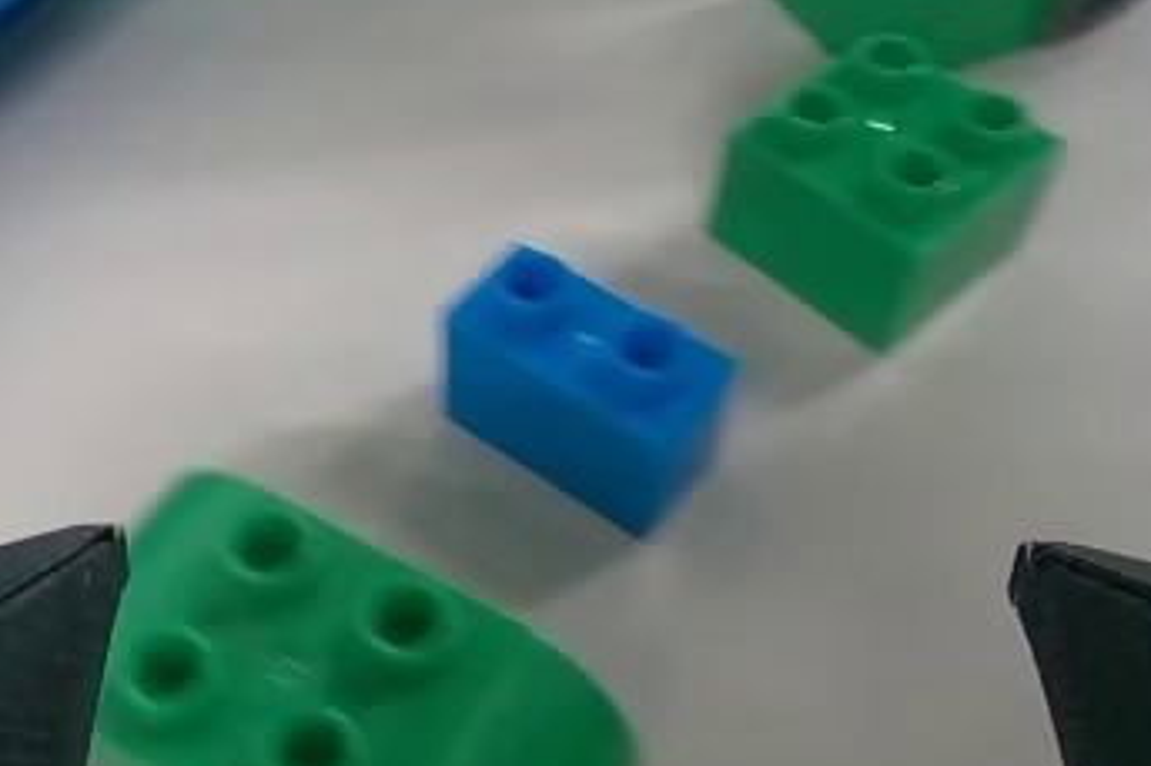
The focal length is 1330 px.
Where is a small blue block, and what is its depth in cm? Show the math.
Pixel: (600, 393)
Edge pixels: (457, 304), (706, 461)
Apparent size = √((706 − 457)² + (461 − 304)²) = 294 px
True size ≈ 3.5 cm
Distance = focal length × true size / apparent size = 1330 × 3.5 / 294 = 15.8 cm
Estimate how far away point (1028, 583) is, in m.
0.10
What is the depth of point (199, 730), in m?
0.13
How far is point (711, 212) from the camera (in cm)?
18.9
